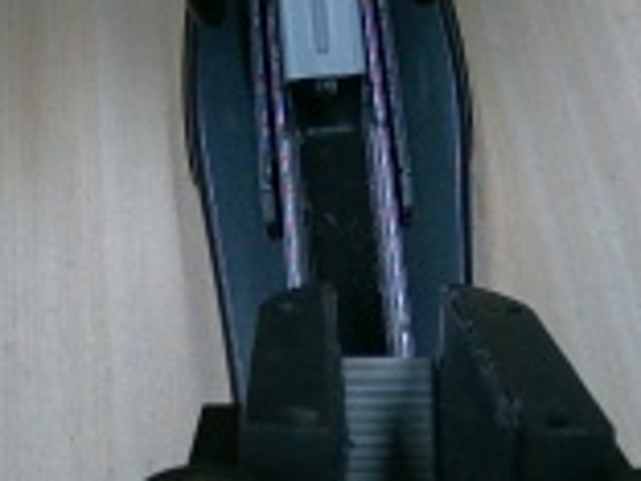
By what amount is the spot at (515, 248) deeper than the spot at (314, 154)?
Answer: around 43 millimetres
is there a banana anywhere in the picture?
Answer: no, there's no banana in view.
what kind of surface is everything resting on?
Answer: a light wood-grain surface
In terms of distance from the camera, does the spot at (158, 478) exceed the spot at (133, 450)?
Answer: no
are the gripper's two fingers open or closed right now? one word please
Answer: open
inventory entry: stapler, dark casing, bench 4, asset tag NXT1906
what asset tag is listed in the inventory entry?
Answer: NXT1906
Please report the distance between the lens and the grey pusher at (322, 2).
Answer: around 140 millimetres
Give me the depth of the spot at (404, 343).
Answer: around 117 millimetres
